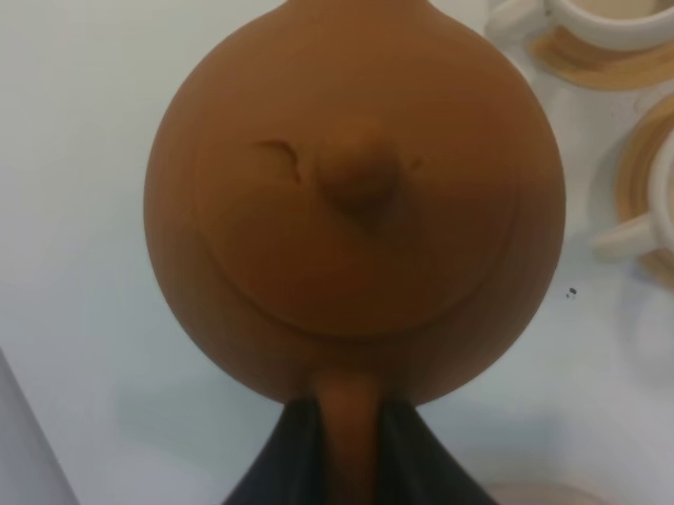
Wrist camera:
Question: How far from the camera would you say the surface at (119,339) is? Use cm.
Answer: 29.4 cm from the camera.

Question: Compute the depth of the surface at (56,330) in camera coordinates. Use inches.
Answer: About 12.0 in.

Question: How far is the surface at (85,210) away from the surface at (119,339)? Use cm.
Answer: I'd say 6.0 cm.

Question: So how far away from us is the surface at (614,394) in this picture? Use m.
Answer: The camera is 0.224 m from the surface at (614,394).

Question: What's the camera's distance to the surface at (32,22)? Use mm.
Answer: About 285 mm from the camera.

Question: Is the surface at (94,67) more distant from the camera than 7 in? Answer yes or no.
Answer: Yes

